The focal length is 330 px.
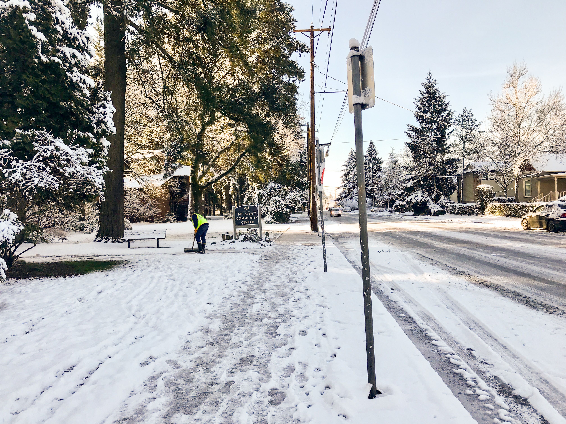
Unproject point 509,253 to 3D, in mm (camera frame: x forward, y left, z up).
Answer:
(9859, -6874, -1250)

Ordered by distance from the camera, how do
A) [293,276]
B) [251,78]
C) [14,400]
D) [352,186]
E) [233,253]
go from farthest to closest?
1. [352,186]
2. [251,78]
3. [233,253]
4. [293,276]
5. [14,400]

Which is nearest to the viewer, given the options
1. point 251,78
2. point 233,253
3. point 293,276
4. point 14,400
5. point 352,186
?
point 14,400

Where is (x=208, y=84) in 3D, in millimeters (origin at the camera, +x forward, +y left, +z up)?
(13344, 3057, 5224)

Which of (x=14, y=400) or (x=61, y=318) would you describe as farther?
(x=61, y=318)

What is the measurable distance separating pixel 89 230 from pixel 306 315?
19.8m

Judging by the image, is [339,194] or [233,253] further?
[339,194]

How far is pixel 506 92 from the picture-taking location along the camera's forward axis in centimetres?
3145

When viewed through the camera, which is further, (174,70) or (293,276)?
(174,70)

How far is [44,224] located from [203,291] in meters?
11.5

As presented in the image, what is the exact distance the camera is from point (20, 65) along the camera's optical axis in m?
7.34

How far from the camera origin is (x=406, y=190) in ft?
138

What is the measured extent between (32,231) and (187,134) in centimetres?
819

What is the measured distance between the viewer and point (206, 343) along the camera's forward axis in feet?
13.2

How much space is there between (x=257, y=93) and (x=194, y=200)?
6289 mm

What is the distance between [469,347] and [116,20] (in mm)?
15903

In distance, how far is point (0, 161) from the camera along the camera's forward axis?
22.7ft

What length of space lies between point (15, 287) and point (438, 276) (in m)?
8.99

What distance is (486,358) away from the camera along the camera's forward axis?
342 cm

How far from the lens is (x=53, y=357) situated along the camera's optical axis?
141 inches

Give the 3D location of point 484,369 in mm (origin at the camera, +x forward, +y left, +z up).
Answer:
(3207, -1990, -1552)

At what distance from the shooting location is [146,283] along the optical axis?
277 inches

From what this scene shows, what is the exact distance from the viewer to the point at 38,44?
24.3 feet
